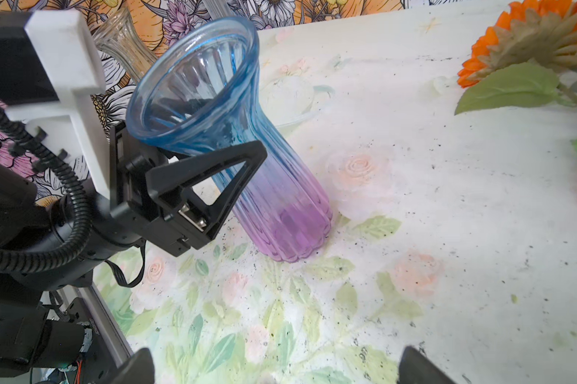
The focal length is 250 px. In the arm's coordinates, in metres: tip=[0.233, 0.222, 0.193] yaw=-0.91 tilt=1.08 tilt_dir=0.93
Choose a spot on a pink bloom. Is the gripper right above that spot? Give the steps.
Pink bloom: at (259, 336)
Going straight down, the gripper lands at: (358, 373)
Offset right in the image ≈ -0.109 m
Offset up in the image ≈ 0.037 m
Image right, in the arm's axes = (cos(yaw), sin(yaw)) = (cos(-0.91), sin(-0.91)) = (0.614, -0.790)
Image up, in the arm's axes = (-sin(yaw), cos(yaw)) = (0.790, 0.614)
Move = offset right × image right + offset up × image up = -0.109 × (0.614, -0.790) + 0.037 × (0.790, 0.614) = (-0.038, 0.109) m
Target = tip + move = (0.233, 0.222) + (-0.038, 0.109) = (0.195, 0.331) m
Length of the move = √((-0.038)² + 0.109²) = 0.115 m
Lined up (within 0.02 m)? 0.115 ≥ 0.02, so no
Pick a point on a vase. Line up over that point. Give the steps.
Vase: at (214, 70)
Going straight down, the gripper lands at: (358, 373)
Offset right in the image ≈ -0.044 m
Offset up in the image ≈ 0.193 m
Image right, in the arm's axes = (cos(yaw), sin(yaw)) = (cos(-0.91), sin(-0.91)) = (0.614, -0.790)
Image up, in the arm's axes = (-sin(yaw), cos(yaw)) = (0.790, 0.614)
Move = offset right × image right + offset up × image up = -0.044 × (0.614, -0.790) + 0.193 × (0.790, 0.614) = (0.125, 0.153) m
Target = tip + move = (0.233, 0.222) + (0.125, 0.153) = (0.358, 0.375) m
Length of the move = √(0.125² + 0.153²) = 0.198 m
Already lined up (within 0.02 m)? 0.198 ≥ 0.02, so no
